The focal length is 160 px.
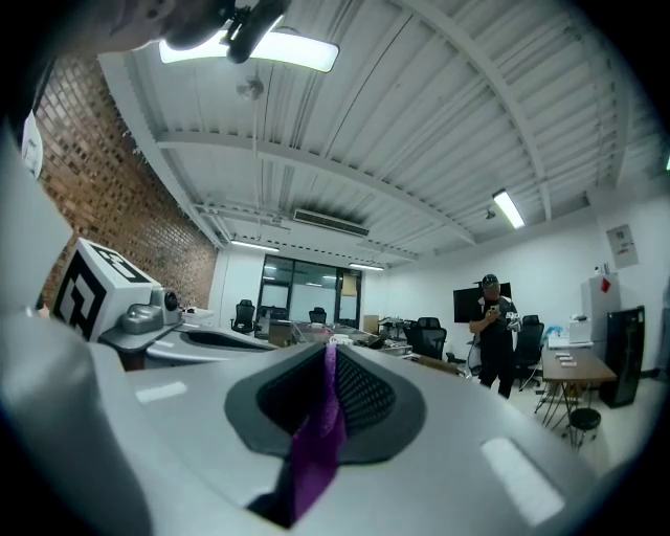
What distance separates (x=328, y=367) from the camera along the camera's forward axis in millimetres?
96

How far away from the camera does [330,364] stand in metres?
0.10

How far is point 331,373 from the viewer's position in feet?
0.31

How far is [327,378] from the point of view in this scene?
9.4cm
